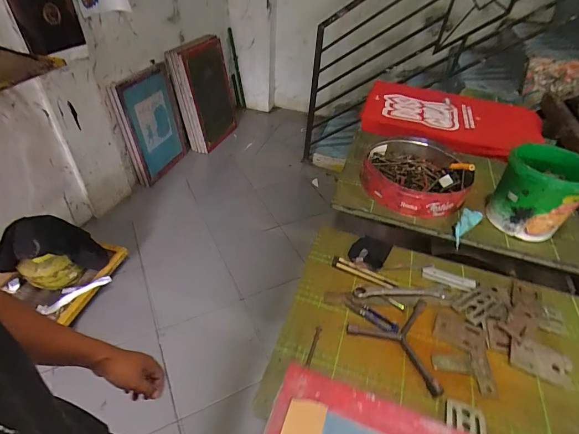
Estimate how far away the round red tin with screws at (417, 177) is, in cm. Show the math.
Edge pixels: (359, 177), (474, 177)
True size across the view ~ 29.5 cm
Size in the image = 474 - 359 = 115 px
Focal length ~ 330 px
Depth = focal length * true size / size in the image = 330 * 29.5 / 115 = 84.7 cm
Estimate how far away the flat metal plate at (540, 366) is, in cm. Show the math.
Edge pixels: (510, 344), (571, 372)
True size across the view ~ 10.7 cm
Size in the image = sqrt((571 - 510)**2 + (372 - 344)**2) = 67 px
Depth = focal length * true size / size in the image = 330 * 10.7 / 67 = 52.7 cm
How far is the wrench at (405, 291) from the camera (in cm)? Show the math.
Edge pixels: (352, 292), (446, 293)
True size across the view ~ 17.4 cm
Size in the image = sqrt((446 - 352)**2 + (293 - 292)**2) = 94 px
Depth = focal length * true size / size in the image = 330 * 17.4 / 94 = 61.1 cm
